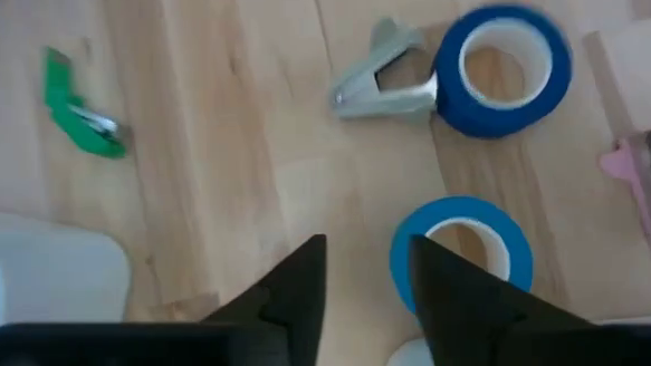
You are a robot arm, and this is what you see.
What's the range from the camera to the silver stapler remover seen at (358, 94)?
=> The camera sees the silver stapler remover seen at (358, 94) at a depth of 18.7cm.
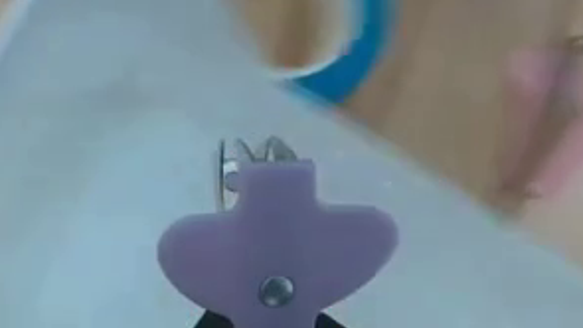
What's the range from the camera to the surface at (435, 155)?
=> The camera sees the surface at (435, 155) at a depth of 22.7cm.
